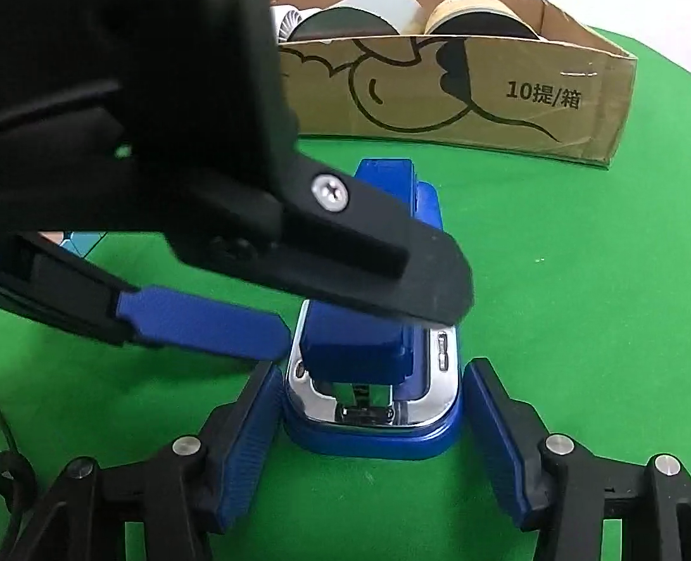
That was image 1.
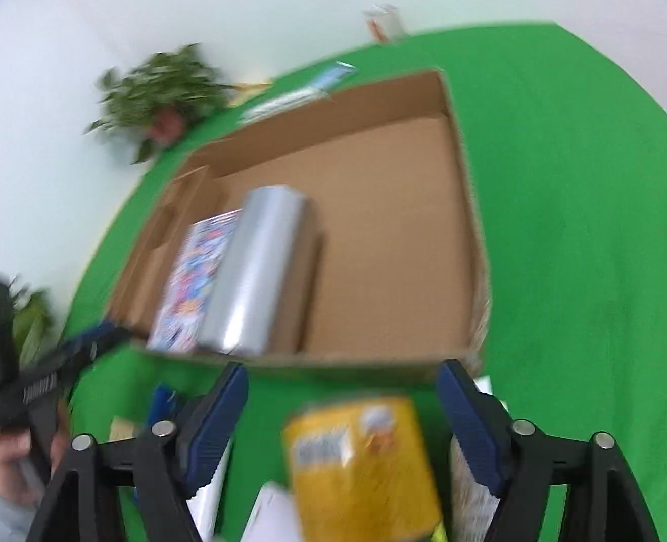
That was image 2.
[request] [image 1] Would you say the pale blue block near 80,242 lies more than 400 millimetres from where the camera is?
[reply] nope
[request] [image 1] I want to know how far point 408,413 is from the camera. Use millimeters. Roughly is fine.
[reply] 113 millimetres
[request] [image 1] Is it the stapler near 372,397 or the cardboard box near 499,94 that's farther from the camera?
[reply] the cardboard box
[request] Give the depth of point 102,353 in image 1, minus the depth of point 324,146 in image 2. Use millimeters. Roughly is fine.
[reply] -297 millimetres
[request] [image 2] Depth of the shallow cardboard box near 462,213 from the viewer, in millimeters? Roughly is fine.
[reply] 294 millimetres
